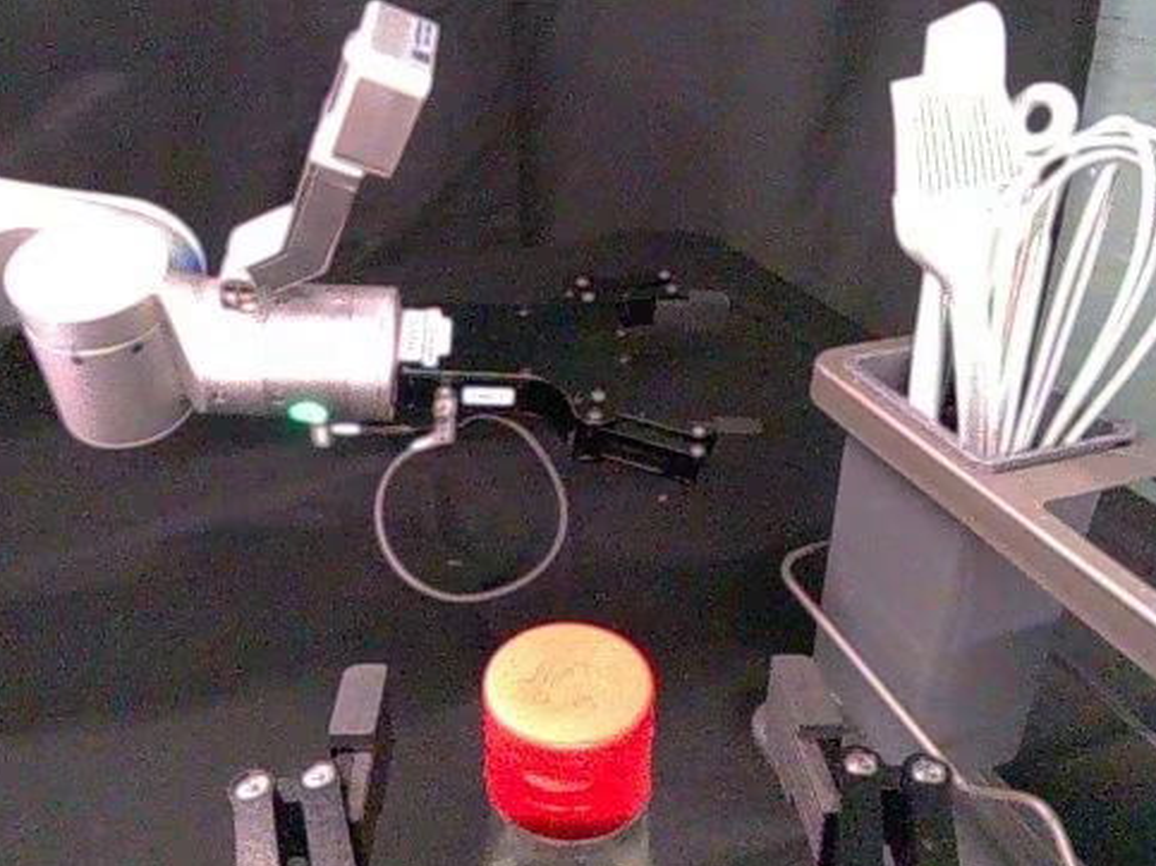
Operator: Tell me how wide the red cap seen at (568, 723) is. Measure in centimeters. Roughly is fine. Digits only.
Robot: 3
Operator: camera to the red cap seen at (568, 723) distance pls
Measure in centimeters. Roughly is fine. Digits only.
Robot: 15
